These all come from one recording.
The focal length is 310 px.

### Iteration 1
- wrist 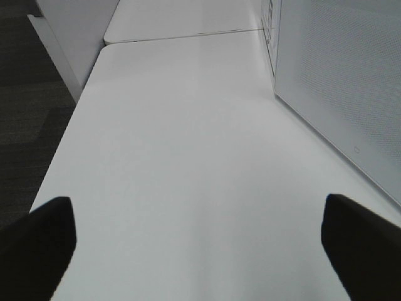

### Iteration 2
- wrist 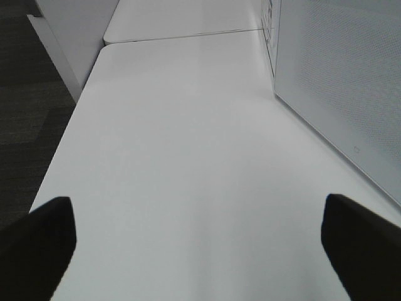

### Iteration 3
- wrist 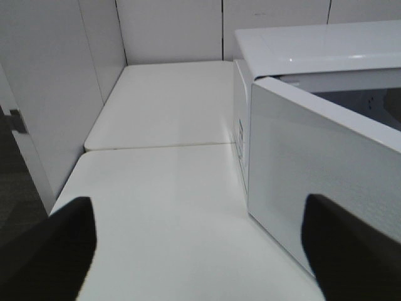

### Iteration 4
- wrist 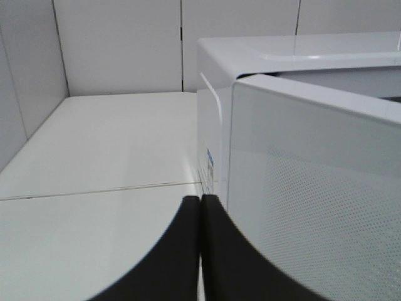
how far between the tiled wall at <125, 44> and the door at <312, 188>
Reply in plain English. The direct distance between the tiled wall at <125, 44> and the door at <312, 188> works out to 90.5 centimetres.
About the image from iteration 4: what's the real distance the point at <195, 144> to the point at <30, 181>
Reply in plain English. Measured in 3D, the distance from the point at <195, 144> to the point at <30, 181> is 33.6 centimetres.
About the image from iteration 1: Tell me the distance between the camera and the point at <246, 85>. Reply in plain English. The z-distance from the camera to the point at <246, 85> is 56.1 centimetres.
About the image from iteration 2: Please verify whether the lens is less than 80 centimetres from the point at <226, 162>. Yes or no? yes
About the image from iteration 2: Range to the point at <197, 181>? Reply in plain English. From where the picture was taken, the point at <197, 181> is about 42.9 centimetres away.
